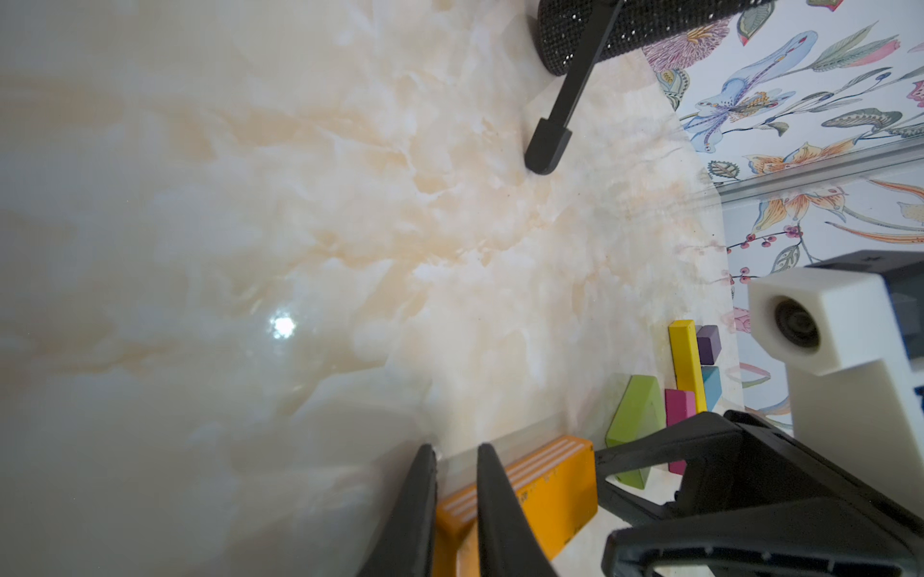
the yellow block seen at (681, 329) sideways correction (meters): 0.20 right
lateral move to align with the magenta block seen at (678, 399) (meters): 0.18 right
remaining stroke from the gripper tips to the teal block seen at (717, 379) (meters): 0.21
